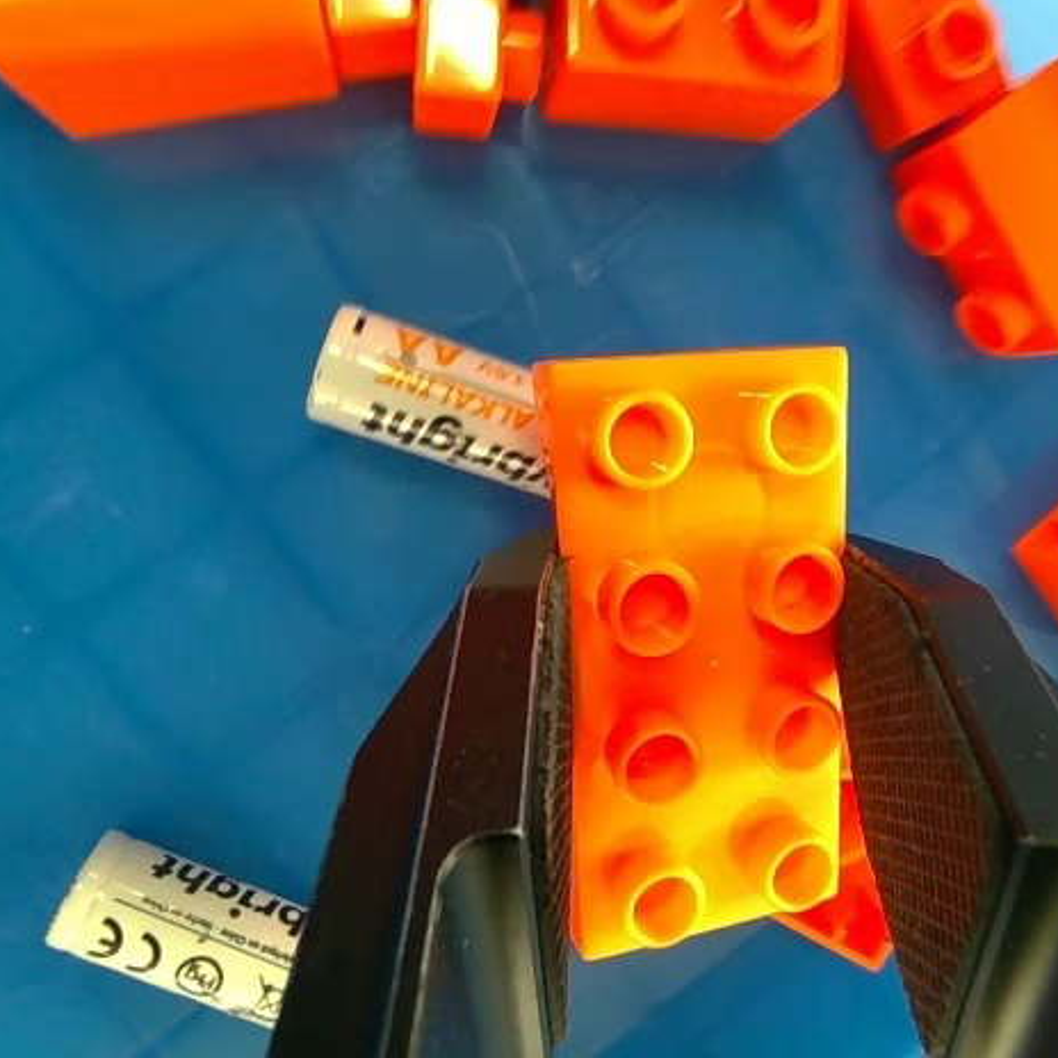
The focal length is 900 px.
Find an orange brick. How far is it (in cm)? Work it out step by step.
Pixel: (698, 466)
Endpoints: (689, 356), (719, 925)
Size in the image = sqrt((719 - 689)^2 + (925 - 356)^2) = 570 px
Real size: about 6.0 cm
Depth = focal length * real size / size in the image = 900 * 6.0 / 570 = 9.5 cm
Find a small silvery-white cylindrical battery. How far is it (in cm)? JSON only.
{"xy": [151, 915], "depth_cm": 10.0}
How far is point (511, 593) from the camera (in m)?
0.087
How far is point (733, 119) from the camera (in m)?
0.109
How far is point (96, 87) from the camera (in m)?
0.089
